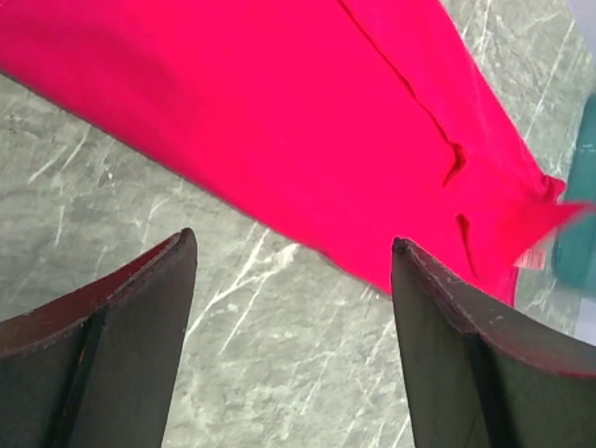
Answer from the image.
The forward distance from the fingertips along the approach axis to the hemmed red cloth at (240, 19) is 195 mm.
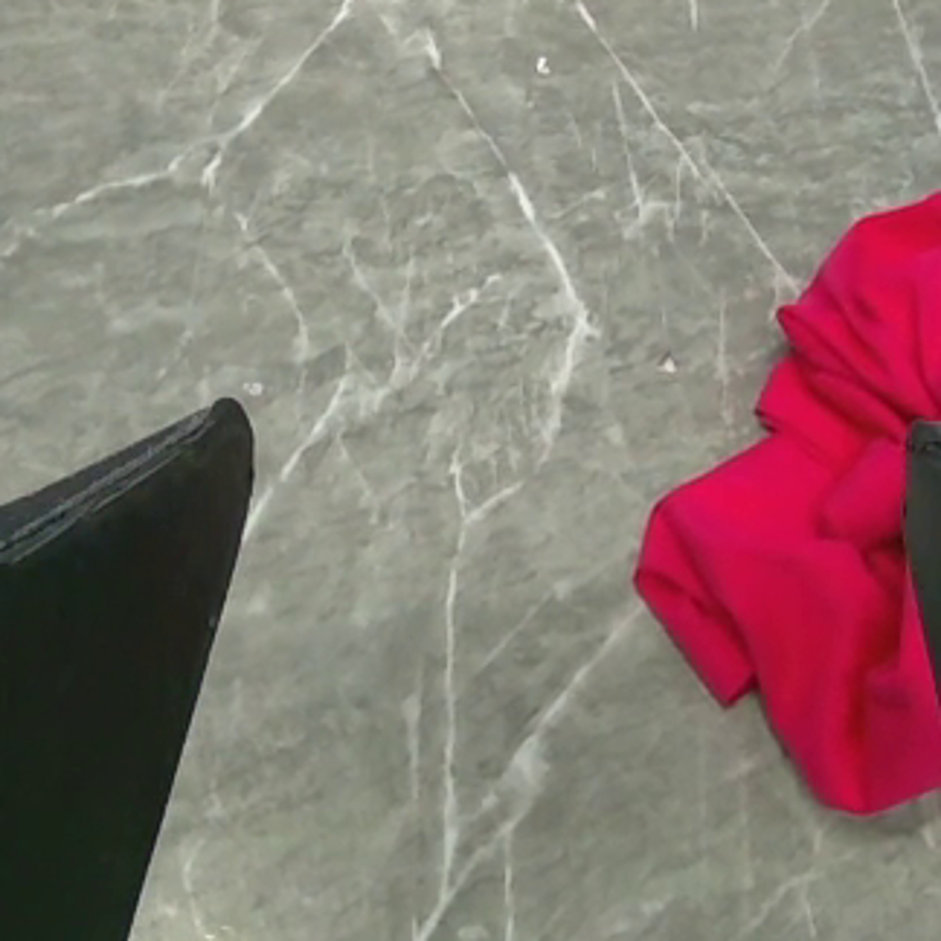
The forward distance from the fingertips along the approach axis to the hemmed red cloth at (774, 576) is 105 mm.
